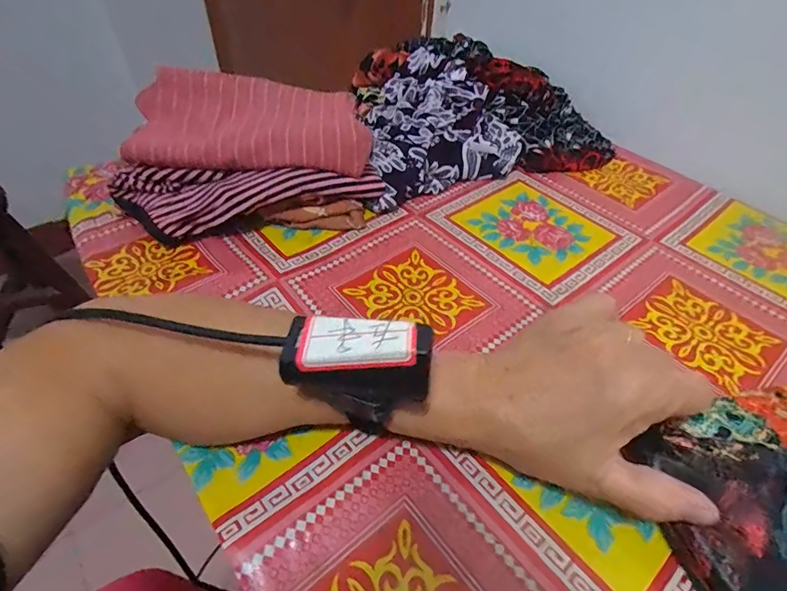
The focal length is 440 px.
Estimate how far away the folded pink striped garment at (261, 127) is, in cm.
41.7
